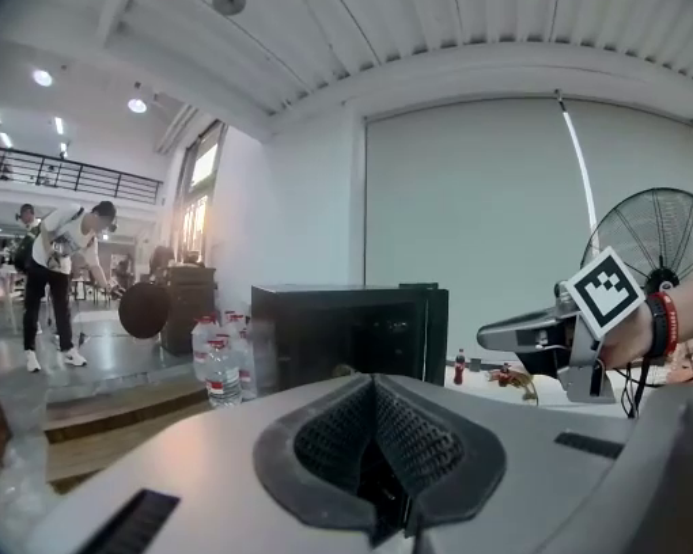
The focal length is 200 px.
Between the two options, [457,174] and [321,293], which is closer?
[321,293]

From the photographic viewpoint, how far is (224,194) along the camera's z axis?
110.82 inches

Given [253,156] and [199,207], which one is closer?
[253,156]

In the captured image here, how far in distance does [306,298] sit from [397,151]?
183.4cm

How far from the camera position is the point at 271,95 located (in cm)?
183.6

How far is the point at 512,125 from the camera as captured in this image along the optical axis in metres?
1.13

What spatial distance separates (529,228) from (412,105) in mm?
1549

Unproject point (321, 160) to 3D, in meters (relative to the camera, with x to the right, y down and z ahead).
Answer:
(-0.259, -1.104, 1.820)

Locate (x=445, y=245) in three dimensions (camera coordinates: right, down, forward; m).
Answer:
(0.762, -0.251, 1.476)

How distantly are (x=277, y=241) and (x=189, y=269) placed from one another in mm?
1007

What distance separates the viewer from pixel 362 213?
5.941 ft

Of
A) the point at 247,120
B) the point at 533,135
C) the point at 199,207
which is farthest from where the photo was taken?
the point at 199,207

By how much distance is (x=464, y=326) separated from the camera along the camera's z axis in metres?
1.41

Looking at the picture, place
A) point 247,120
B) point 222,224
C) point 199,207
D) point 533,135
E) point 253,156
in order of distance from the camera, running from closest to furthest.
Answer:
1. point 533,135
2. point 247,120
3. point 253,156
4. point 222,224
5. point 199,207

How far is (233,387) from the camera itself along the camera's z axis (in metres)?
1.45

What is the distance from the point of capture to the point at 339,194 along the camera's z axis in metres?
1.70

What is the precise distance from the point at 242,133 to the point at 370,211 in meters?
2.61

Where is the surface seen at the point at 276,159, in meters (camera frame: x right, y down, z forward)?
(-0.840, -1.357, 2.185)

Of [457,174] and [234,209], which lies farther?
[234,209]

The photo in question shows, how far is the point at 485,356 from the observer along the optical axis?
131.6 centimetres

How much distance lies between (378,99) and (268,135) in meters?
1.44

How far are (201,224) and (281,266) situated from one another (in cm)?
336.7

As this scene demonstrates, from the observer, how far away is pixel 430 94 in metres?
1.39
